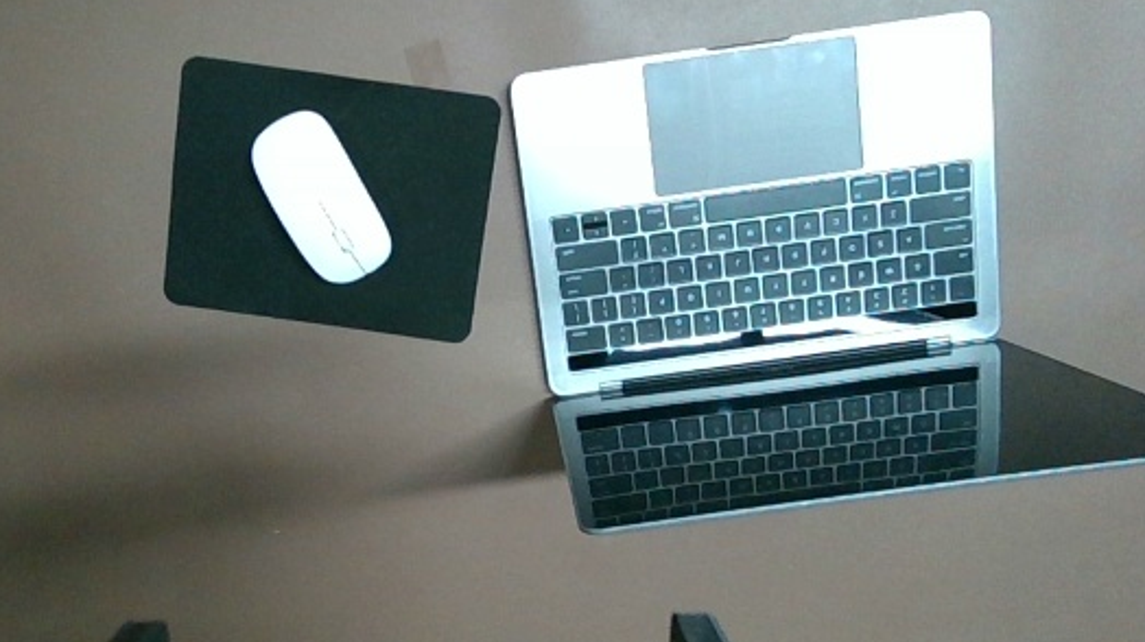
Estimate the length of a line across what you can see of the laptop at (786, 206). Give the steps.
Actual span ≈ 30.1 cm
Edges: (530, 241), (995, 179)
Span in pixels = √((995 − 530)² + (241 − 179)²) = 469 px
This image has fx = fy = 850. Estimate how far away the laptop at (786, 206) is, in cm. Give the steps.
Depth = focal length × actual span ÷ span in pixels = 850 × 30.1 ÷ 469 = 54.6 cm
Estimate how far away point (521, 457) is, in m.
0.578
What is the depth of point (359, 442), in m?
0.577
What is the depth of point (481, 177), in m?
0.546
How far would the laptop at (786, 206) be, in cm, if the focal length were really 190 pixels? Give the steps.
Depth = focal length × actual span ÷ span in pixels = 190 × 30.1 ÷ 469 = 12.2 cm
